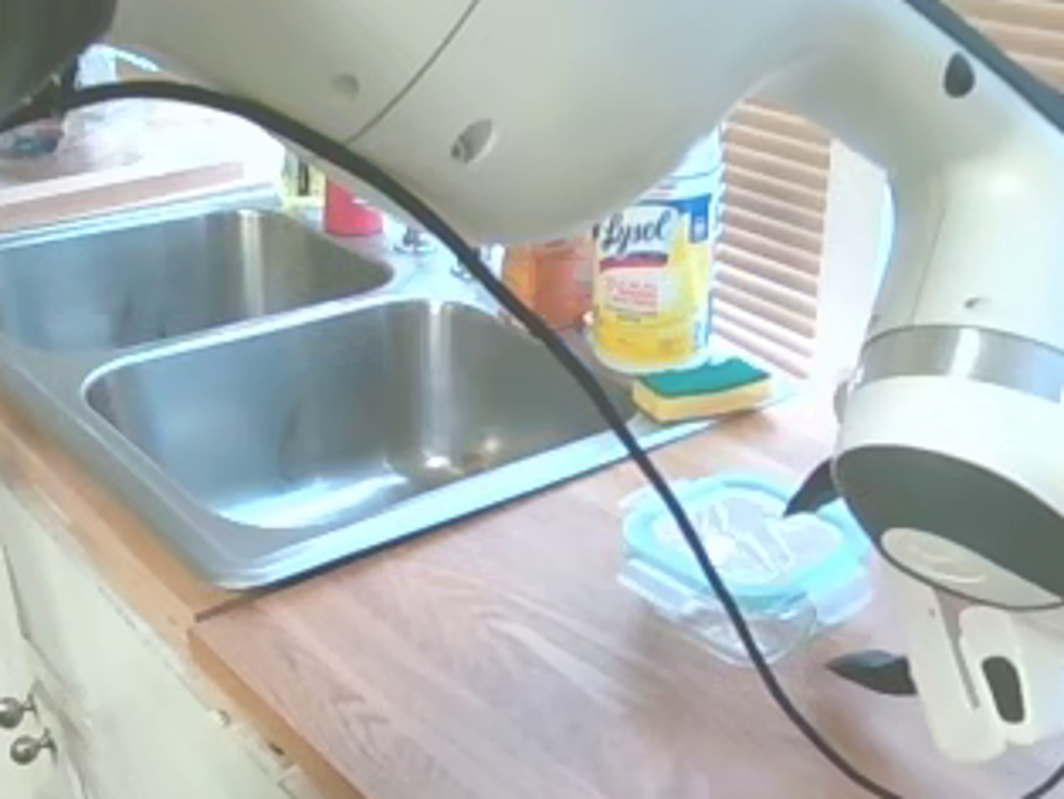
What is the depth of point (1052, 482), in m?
0.44
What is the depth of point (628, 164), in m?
0.33
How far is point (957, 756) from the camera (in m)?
0.64
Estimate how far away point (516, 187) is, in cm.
32.2
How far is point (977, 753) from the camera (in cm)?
62.1
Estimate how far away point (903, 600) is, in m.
0.66
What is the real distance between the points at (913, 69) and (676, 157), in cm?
13.0
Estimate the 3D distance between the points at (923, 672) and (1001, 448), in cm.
23.8
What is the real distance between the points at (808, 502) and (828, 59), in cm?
35.3
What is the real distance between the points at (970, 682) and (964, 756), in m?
0.04
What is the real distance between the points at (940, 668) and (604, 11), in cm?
41.8
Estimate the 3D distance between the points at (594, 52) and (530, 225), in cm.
4.7
